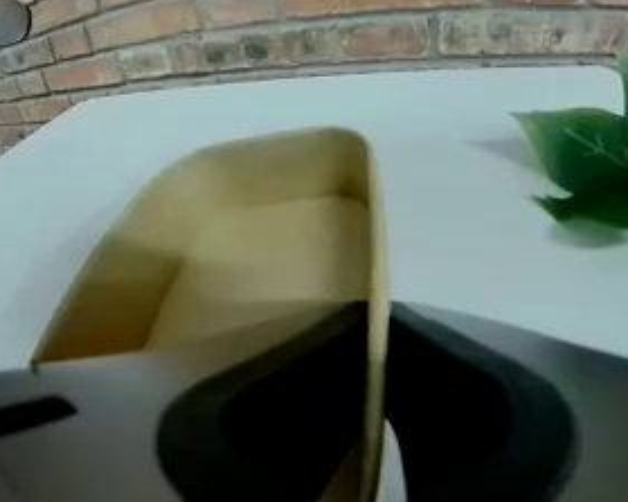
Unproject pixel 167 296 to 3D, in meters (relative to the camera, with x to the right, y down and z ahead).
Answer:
(-0.075, 0.025, 0.180)

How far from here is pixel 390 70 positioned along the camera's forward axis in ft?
1.15

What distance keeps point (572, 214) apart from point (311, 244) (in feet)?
0.47

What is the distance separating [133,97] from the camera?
46.3cm

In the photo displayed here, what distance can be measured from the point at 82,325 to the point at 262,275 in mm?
91

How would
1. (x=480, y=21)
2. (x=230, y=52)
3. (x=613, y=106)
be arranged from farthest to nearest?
(x=230, y=52)
(x=480, y=21)
(x=613, y=106)

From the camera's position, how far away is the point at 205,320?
170 mm

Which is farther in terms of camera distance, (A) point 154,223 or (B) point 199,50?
(B) point 199,50

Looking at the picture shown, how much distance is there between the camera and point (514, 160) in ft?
0.66

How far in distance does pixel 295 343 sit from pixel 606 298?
0.14 m

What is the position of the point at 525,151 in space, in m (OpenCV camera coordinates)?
(0.150, -0.063, 0.204)

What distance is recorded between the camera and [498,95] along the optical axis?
26.5 cm

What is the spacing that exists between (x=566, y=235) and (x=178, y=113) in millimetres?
407

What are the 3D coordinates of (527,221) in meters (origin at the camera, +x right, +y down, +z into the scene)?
(0.118, -0.010, 0.168)

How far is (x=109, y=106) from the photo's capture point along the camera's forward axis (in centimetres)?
46.3

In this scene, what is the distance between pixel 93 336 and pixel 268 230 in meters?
0.10

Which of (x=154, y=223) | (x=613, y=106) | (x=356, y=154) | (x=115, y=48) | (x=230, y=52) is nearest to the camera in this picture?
(x=356, y=154)

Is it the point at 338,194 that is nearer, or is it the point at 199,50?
the point at 338,194

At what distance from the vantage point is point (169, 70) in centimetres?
43.9

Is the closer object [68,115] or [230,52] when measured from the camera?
[230,52]

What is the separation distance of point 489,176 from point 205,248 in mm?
177

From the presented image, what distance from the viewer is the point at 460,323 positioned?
9.4 cm

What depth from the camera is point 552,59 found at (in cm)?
27.9
